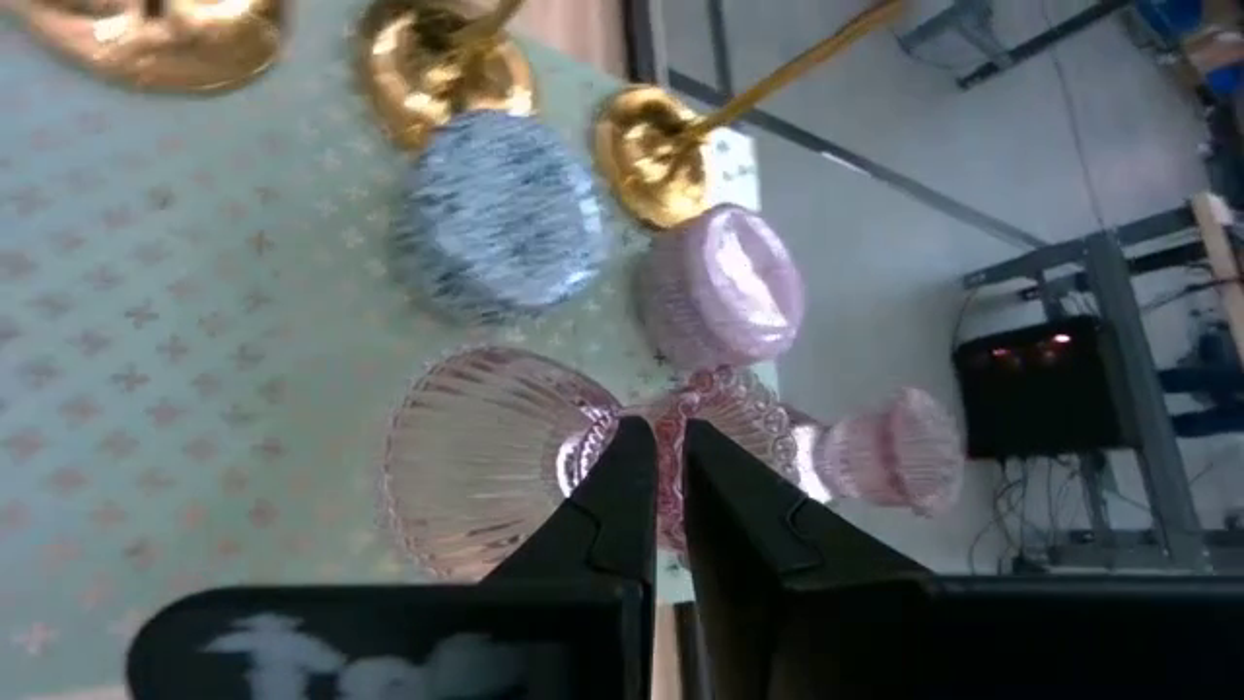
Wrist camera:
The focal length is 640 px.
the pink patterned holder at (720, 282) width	6.5 centimetres.
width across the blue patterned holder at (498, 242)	6.2 centimetres.
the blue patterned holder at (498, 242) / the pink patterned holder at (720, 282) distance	8.5 centimetres.
